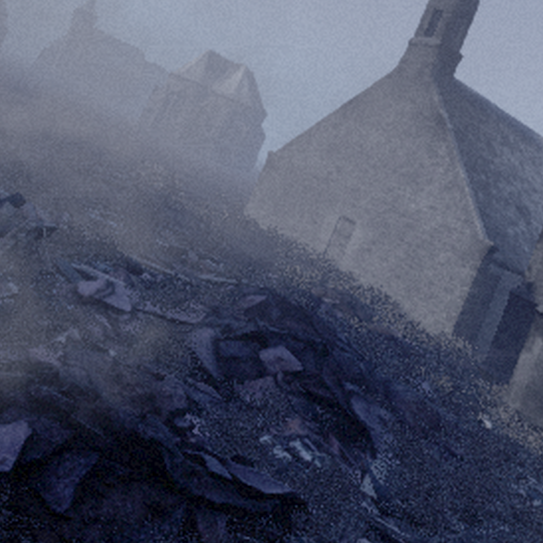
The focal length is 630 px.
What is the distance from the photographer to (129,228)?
50.8ft

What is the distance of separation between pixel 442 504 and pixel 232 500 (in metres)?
3.02

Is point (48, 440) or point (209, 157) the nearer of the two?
point (48, 440)

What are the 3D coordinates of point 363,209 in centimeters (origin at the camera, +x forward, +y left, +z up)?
(2416, -360, 248)

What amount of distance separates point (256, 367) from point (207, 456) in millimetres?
3424

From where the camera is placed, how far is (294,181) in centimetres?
2791

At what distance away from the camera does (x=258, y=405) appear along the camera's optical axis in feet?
25.9

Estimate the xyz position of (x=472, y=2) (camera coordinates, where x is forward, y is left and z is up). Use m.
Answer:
(22.93, -7.99, 10.59)

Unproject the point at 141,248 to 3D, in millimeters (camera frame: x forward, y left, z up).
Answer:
(14036, 2687, 603)

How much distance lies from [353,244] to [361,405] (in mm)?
15597

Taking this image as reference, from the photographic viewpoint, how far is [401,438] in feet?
29.1

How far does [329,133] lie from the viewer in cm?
2667

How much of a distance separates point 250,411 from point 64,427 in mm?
3353

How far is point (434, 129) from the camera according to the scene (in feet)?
71.6

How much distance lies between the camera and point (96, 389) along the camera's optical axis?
6331 mm

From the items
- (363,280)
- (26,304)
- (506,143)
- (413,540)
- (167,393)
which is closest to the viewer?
(413,540)

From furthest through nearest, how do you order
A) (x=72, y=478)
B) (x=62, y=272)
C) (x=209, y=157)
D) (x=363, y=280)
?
(x=209, y=157), (x=363, y=280), (x=62, y=272), (x=72, y=478)

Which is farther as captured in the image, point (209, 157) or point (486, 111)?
point (209, 157)

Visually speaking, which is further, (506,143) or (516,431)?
(506,143)

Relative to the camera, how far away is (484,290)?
19.4m

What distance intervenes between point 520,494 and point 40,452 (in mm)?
6874

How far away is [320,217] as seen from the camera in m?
26.1

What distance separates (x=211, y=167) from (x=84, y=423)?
55.5 meters
